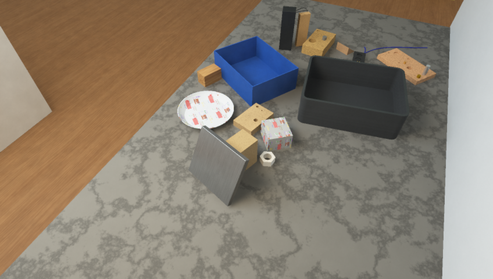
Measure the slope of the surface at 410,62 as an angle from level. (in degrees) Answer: 1
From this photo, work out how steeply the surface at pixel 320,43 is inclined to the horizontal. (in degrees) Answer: 0
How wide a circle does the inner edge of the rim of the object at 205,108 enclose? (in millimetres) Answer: 181
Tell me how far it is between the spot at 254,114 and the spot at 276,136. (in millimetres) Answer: 141
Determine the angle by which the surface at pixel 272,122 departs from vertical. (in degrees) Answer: 90
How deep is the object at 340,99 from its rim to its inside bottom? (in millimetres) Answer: 93
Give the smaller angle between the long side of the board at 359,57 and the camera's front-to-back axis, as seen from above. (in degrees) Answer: 19
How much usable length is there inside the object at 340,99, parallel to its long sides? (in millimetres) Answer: 301
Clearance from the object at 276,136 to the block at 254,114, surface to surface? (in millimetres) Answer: 12
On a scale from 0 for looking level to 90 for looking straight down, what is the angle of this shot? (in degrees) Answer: 48
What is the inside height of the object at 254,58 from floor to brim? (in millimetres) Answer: 87
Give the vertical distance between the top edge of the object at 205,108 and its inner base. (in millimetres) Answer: 20
